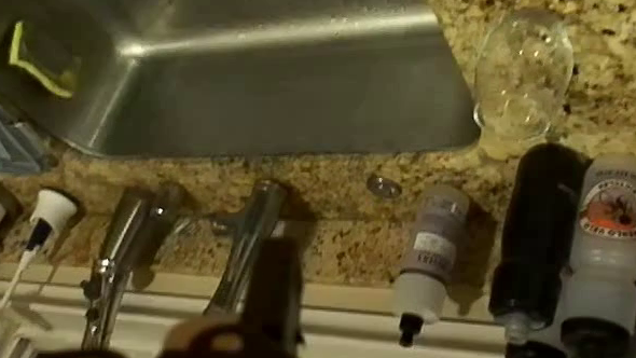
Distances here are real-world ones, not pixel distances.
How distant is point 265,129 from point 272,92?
0.231 feet

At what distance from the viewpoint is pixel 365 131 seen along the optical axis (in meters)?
1.063

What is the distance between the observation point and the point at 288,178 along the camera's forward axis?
114.4 cm

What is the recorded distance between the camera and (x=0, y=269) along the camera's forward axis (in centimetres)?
151.1

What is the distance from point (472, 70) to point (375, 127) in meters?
0.261

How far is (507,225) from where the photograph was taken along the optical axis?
849 mm

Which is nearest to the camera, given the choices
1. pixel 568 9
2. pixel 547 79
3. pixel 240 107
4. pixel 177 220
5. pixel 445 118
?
pixel 568 9

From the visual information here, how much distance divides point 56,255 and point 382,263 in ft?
2.199

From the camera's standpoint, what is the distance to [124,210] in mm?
1322

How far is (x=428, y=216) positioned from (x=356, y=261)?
0.564 feet

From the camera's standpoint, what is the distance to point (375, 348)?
3.390ft

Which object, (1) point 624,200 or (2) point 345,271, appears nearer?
(1) point 624,200

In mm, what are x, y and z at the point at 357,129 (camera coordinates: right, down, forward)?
(54, -66, 1073)

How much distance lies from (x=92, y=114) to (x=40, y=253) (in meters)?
0.296

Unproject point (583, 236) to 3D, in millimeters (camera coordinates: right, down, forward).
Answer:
(278, 60, 808)

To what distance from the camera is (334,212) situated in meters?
1.174

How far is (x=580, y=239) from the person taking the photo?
81.0 cm

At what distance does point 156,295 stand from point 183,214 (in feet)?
0.460

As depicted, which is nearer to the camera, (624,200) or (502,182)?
(624,200)

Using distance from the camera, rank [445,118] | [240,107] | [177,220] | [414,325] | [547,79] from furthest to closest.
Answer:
[177,220], [240,107], [445,118], [414,325], [547,79]

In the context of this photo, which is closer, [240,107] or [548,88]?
[548,88]

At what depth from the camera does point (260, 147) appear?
1152mm

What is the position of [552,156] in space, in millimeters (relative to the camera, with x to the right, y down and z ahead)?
(261, -25, 864)
